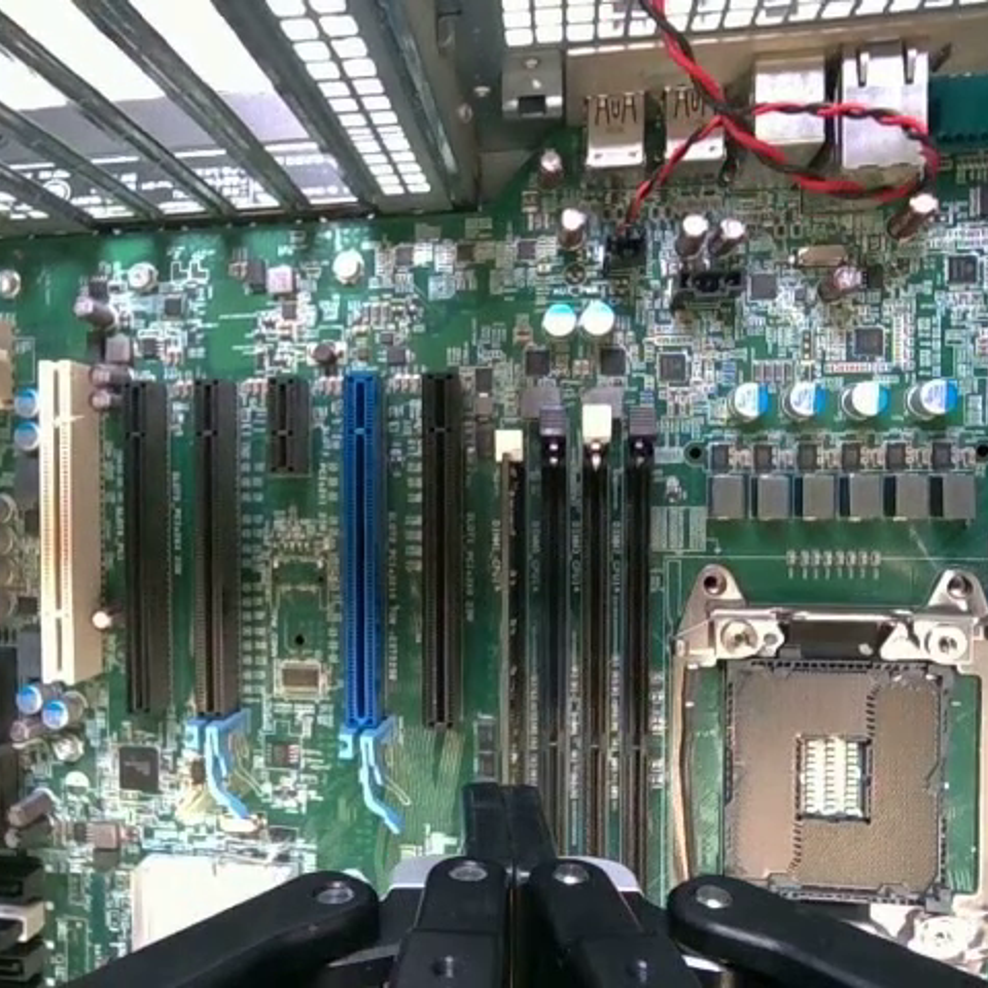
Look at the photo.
Seen from the camera, the motherboard located at column 295, row 616 lies at a depth of 22 cm.
For the empty processor socket located at column 840, row 774, the width is 5 cm.
The empty processor socket located at column 840, row 774 appears at a camera distance of 20 cm.
